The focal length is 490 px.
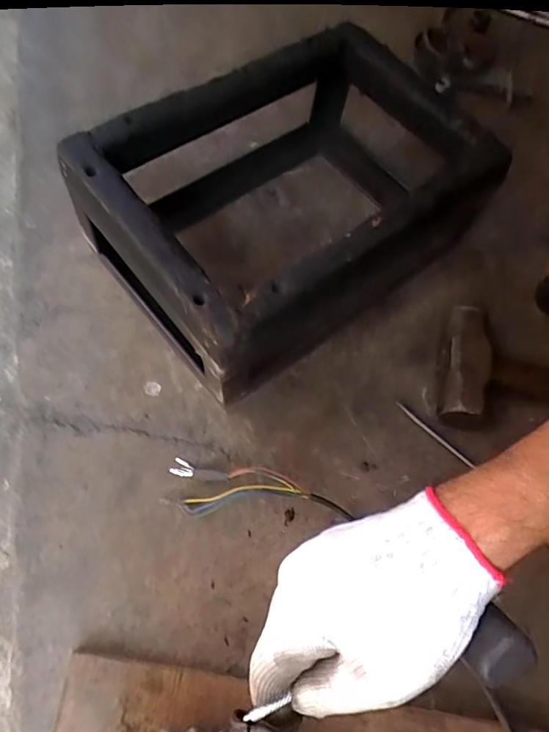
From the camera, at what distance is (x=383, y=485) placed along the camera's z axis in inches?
19.20

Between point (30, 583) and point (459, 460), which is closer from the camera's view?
point (30, 583)

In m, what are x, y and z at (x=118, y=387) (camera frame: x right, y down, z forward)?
(-0.161, 0.022, 0.502)

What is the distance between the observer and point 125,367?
0.513 metres

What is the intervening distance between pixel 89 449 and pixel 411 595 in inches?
13.93

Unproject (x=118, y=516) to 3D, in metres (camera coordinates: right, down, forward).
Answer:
(-0.143, 0.138, 0.445)

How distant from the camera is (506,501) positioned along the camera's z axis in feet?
0.724

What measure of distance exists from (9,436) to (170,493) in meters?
0.176

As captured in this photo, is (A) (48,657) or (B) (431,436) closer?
(A) (48,657)

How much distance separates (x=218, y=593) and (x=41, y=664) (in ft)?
0.492

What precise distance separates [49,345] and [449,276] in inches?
18.75

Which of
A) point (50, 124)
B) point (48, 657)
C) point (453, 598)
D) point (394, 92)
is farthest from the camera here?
point (50, 124)

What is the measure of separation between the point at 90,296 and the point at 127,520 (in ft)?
0.822

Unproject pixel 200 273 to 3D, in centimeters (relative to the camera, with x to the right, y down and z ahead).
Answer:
(-5.8, -7.1, 37.5)

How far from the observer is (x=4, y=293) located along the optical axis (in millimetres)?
555

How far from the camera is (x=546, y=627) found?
437 mm

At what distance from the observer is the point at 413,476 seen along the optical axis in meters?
0.494

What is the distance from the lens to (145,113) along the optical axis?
0.441 m

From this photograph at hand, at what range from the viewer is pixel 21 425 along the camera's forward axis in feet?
1.569

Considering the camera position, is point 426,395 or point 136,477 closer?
point 136,477

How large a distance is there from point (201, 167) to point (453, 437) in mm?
474

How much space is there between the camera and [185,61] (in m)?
0.725

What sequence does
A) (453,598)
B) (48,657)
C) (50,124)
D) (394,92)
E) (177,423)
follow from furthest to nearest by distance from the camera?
(50,124), (394,92), (177,423), (48,657), (453,598)
